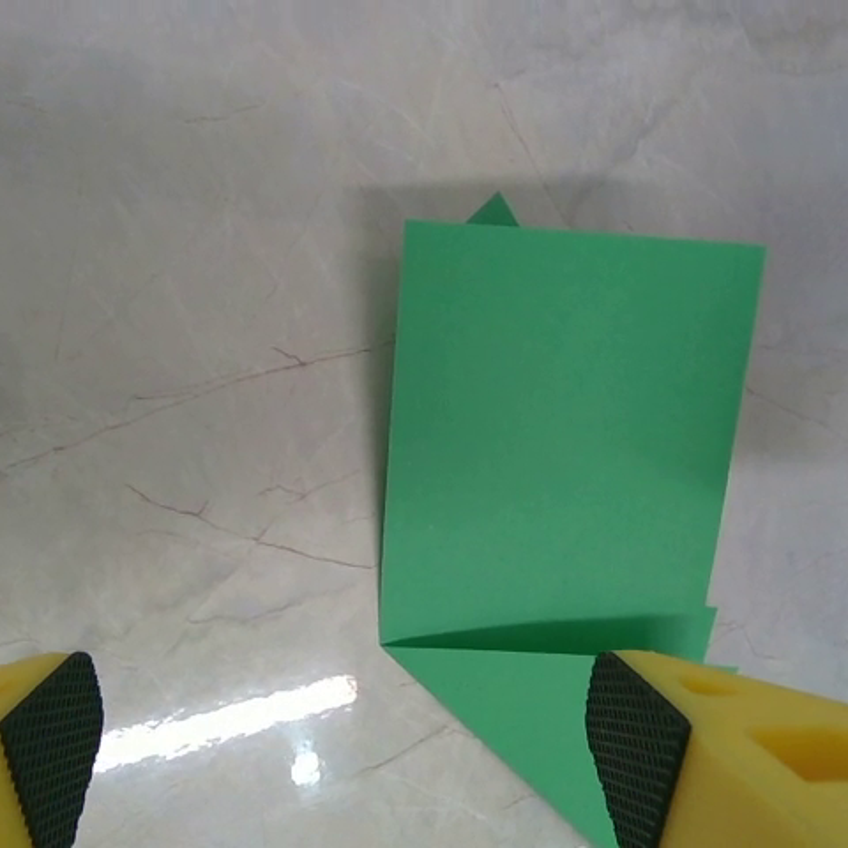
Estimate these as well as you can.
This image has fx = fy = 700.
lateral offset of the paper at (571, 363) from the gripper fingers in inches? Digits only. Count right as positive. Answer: 2.2
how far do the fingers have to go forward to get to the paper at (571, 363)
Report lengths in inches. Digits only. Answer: 3.6
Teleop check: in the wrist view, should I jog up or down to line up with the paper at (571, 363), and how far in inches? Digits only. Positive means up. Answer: 0.5
